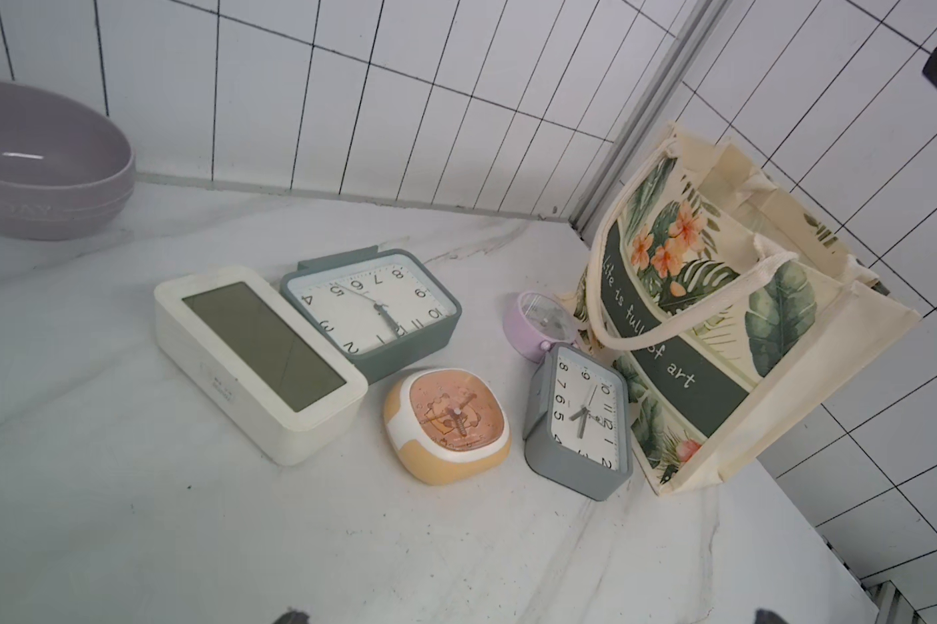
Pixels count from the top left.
Q1. After flipping this image so top swaps with bottom, is the canvas bag at (733,310) on the right or left?
(1) left
(2) right
A1. 2

Q2. Would the canvas bag at (733,310) fit inside a box that only just holds the grey square clock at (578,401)?
(1) no
(2) yes
A2. 1

Q3. If a gripper is opened to exactly fit the grey square clock and then used on the canvas bag at (733,310), would the opening be too wide or too narrow?
(1) too wide
(2) too narrow
A3. 2

Q4. Which edge of the photo, left or right, is the canvas bag at (733,310) nearer to?
(1) right
(2) left
A4. 1

